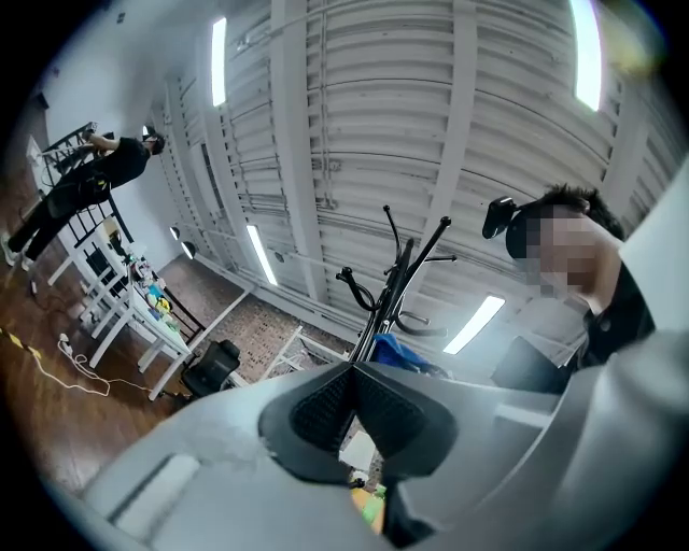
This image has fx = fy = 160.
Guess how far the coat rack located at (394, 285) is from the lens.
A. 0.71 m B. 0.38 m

B

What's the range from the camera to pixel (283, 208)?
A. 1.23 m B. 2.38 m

B

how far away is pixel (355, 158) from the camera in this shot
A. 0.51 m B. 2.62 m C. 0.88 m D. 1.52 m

D

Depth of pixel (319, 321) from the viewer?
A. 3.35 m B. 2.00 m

A

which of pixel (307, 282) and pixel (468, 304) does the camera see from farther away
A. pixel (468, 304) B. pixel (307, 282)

B

